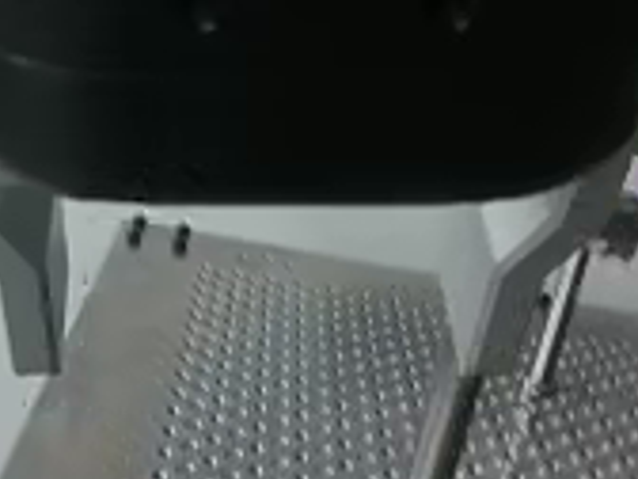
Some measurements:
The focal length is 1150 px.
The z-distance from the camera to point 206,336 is 616 millimetres.
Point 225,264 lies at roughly 731 millimetres from the camera.
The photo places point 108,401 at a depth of 522 millimetres.
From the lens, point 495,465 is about 549 millimetres away.
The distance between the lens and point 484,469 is 540 millimetres.
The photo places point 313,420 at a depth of 550 millimetres.
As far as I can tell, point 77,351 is 564 millimetres from the camera.
